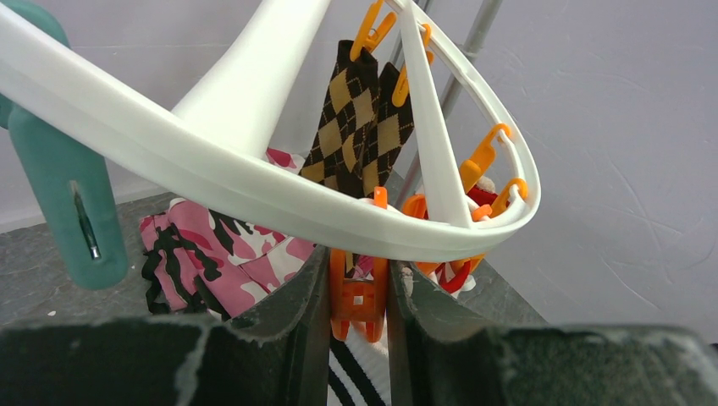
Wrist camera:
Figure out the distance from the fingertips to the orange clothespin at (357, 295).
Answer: About 3.0cm.
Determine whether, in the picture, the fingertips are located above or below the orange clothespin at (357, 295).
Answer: Above.
